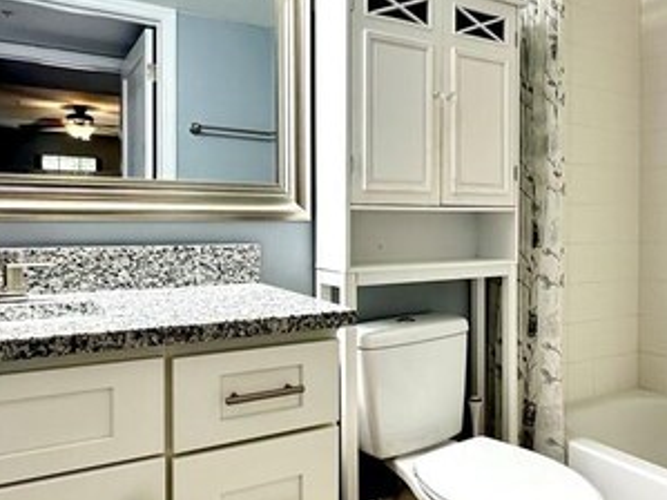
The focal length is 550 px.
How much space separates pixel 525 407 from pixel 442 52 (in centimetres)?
118

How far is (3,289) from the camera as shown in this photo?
1.22m

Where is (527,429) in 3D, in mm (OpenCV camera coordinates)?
(662, 597, 1813)

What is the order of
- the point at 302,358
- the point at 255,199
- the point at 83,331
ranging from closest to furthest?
the point at 83,331, the point at 302,358, the point at 255,199

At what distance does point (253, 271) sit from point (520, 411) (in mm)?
1029

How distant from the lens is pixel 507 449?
147cm

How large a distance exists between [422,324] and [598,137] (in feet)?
3.88

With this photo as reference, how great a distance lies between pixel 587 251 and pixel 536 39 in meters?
0.86

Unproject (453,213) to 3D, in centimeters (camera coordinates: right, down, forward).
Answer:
(42, -13, 185)

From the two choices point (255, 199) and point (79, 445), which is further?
point (255, 199)

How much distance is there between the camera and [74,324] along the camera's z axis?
911 millimetres

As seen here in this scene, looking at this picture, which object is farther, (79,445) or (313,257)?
(313,257)

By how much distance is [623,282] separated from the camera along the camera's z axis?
2195mm

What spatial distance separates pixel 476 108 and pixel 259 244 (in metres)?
0.76

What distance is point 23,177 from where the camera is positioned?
130 cm

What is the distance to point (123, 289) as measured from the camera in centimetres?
136

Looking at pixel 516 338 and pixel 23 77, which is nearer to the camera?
pixel 23 77

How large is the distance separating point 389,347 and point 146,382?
0.75 metres

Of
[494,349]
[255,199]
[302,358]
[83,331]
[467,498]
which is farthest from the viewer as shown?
[494,349]

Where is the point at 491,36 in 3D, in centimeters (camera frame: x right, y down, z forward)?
(50, -66, 165)

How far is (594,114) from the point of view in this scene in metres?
2.10

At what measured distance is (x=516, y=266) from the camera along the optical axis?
1.73 metres

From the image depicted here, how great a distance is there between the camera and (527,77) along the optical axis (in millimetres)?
1799
